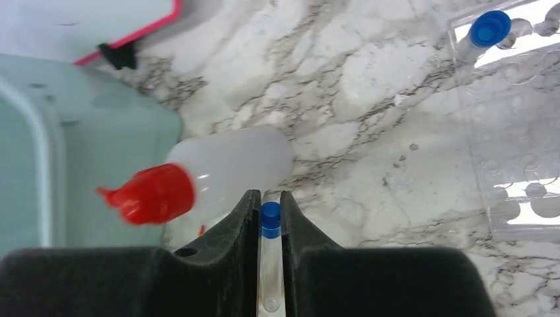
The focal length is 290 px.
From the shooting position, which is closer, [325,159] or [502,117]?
[502,117]

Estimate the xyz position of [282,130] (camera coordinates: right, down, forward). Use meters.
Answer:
(0.001, -0.028, 0.265)

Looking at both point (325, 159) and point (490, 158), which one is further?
point (325, 159)

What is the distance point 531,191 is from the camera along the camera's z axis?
0.183 m

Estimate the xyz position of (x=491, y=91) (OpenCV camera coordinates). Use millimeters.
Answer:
(136, -44, 183)

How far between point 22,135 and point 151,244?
20.6 centimetres

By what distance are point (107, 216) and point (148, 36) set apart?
20.4cm

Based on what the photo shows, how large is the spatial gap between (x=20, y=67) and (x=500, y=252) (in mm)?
408

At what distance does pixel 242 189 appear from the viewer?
0.663ft

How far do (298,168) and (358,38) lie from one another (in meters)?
0.119

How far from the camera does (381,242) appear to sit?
24.0 centimetres

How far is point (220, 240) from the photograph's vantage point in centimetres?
8.3

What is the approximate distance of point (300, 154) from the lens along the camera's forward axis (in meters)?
0.261

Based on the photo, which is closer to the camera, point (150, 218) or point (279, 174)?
point (150, 218)

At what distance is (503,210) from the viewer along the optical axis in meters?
0.193

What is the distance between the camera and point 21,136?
348 millimetres

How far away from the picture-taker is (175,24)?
11.92 inches

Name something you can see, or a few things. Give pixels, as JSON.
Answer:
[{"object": "blue-capped clear tube", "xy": [269, 221]}]
